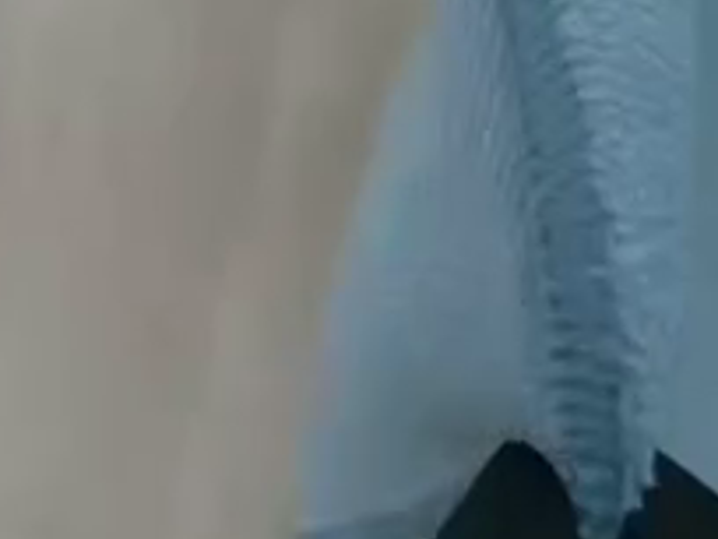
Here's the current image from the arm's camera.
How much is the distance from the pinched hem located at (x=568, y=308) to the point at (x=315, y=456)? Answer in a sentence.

The direct distance between the pinched hem located at (x=568, y=308) and the point at (x=315, y=456) works out to 13.4 centimetres.

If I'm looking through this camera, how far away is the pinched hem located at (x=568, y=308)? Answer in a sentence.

The distance from the camera to the pinched hem located at (x=568, y=308) is 9.6 centimetres.

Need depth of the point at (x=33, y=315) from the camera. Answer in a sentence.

Relative to the camera, the point at (x=33, y=315) sits at a depth of 22.7 centimetres.

